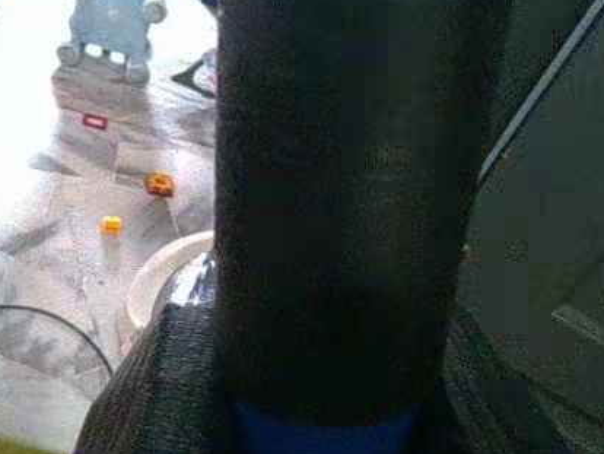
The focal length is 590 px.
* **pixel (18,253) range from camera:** 45 inches.
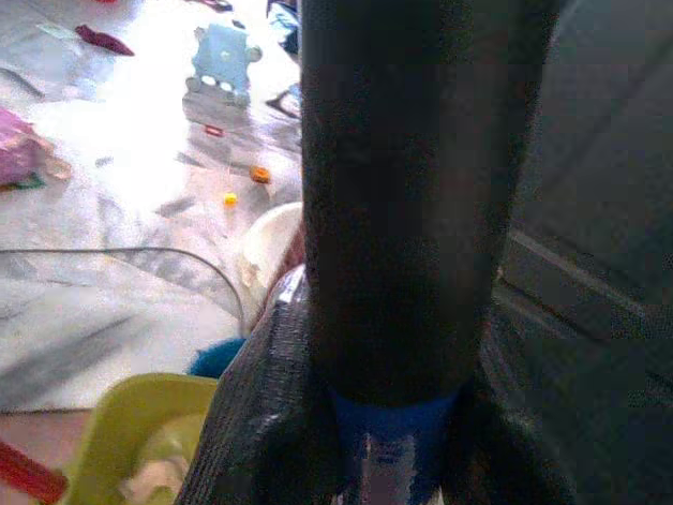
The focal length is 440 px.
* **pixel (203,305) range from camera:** 43 inches.
